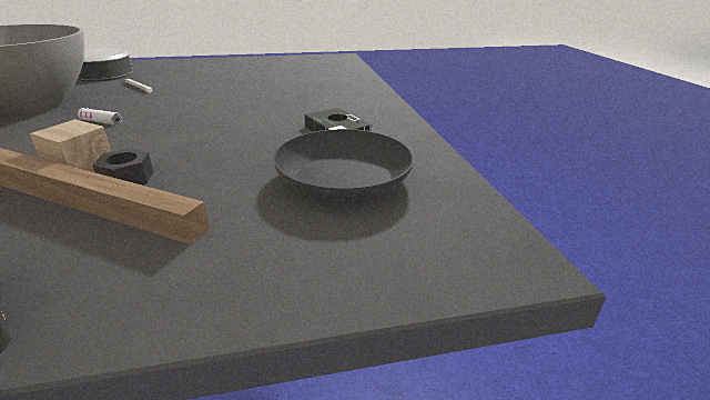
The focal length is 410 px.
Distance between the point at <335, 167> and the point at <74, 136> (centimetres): 22.2
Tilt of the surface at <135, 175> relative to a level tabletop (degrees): 90
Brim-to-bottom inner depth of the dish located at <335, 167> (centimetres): 2.1
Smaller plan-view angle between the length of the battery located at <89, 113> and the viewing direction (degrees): 72
